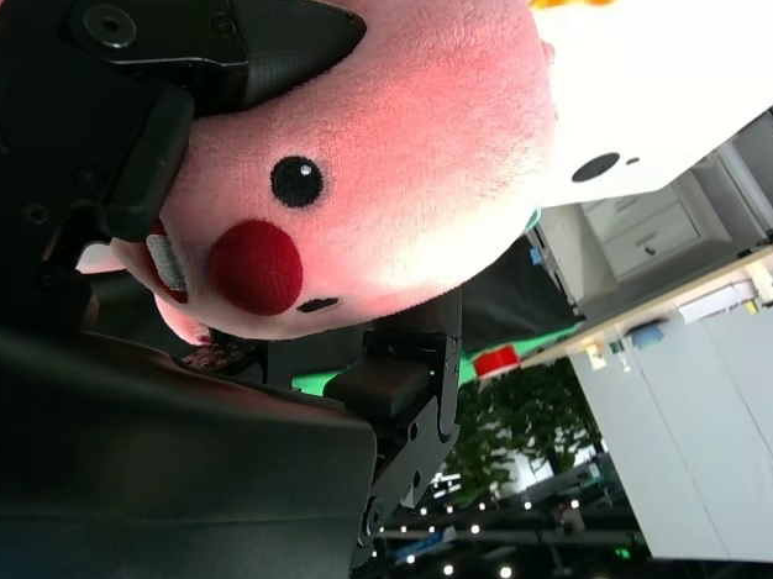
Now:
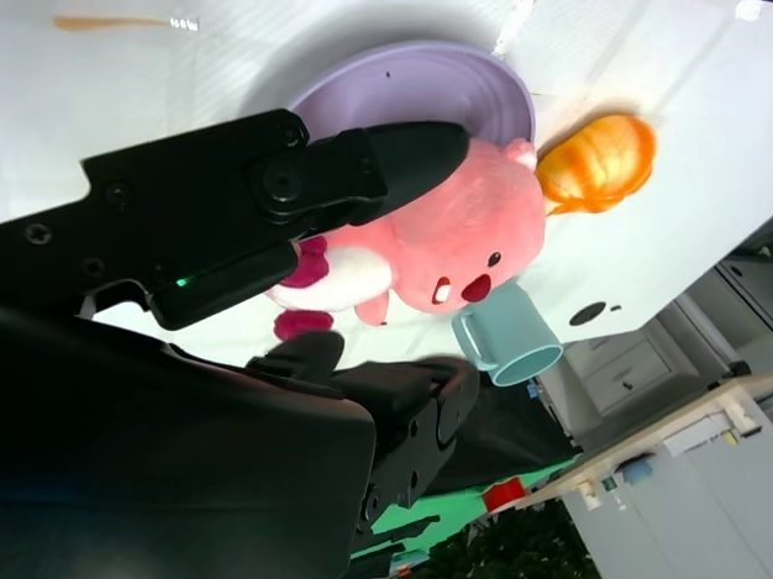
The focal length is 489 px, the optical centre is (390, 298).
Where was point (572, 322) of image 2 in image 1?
[575, 178]
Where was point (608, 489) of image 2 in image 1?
[615, 352]
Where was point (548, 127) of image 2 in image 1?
out of view
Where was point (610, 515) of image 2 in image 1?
[614, 375]
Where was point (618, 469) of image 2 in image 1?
[627, 334]
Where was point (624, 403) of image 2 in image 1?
[643, 268]
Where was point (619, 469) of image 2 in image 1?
[628, 334]
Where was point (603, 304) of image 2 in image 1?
[615, 156]
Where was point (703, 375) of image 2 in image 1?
[735, 242]
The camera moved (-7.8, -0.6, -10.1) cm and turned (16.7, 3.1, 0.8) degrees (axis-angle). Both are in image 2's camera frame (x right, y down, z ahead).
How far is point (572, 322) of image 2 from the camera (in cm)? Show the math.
In image 1: (575, 178)
Lens distortion: small
Without the rotation = (575, 178) rotated by (-16.7, -3.1, -0.8) degrees = (540, 321)
Shift in x = 540 - 572 = -32 px
Pixels from centre = 540 - 390 = 150 px
Depth = (focal length · move right - pixels from centre · move ahead) / shift = (489 · (-7.8) - 150 · (-10.1)) / (-32) = (-3814.2 - (-1515)) / (-32) = -2299.2 / (-32) = 71.8 cm
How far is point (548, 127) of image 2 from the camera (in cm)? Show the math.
In image 1: out of view, so can't triangulate
Estimated depth ≈ 36.3 cm
